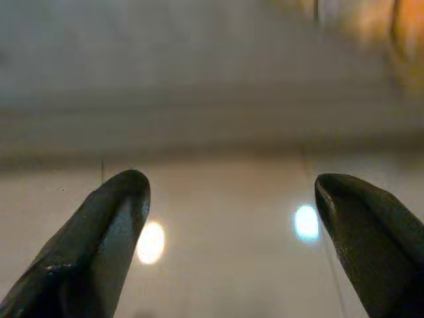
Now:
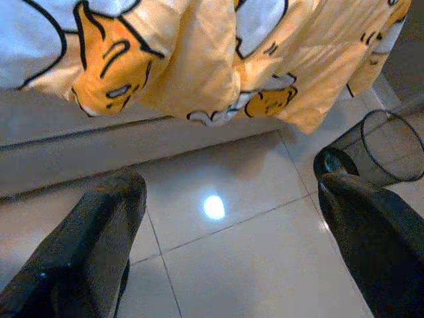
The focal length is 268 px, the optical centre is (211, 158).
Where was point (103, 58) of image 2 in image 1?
out of view
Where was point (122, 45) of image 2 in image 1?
out of view
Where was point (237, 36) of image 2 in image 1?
out of view
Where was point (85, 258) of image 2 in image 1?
on the gripper
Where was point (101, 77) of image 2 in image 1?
out of view
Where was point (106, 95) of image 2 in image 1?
out of view
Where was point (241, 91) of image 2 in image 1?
out of view
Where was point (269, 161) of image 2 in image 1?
out of view
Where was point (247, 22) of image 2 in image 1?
out of view
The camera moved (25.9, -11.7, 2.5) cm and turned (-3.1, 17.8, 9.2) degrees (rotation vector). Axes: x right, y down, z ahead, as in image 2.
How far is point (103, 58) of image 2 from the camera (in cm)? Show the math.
Match in image 1: out of view, so can't triangulate
Estimated depth ≈ 29.7 cm
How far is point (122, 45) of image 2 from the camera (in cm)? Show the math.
Match in image 1: out of view, so can't triangulate
Estimated depth ≈ 28.5 cm
